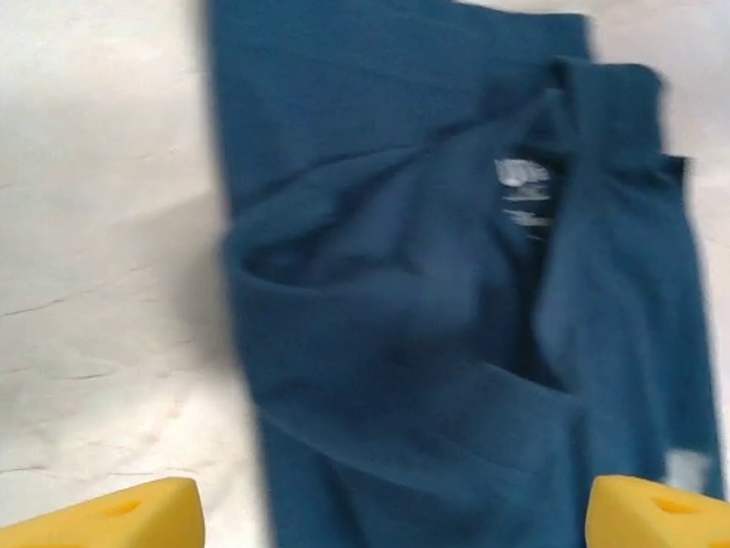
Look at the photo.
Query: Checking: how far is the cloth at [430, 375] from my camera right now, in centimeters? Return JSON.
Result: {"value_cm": 19}
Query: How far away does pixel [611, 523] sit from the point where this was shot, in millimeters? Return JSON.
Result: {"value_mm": 83}
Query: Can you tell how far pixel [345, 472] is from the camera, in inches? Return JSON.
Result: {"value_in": 7}
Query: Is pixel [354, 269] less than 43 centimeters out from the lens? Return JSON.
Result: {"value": true}
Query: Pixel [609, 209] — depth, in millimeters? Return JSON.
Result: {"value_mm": 258}
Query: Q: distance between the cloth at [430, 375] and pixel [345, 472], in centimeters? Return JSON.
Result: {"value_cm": 4}
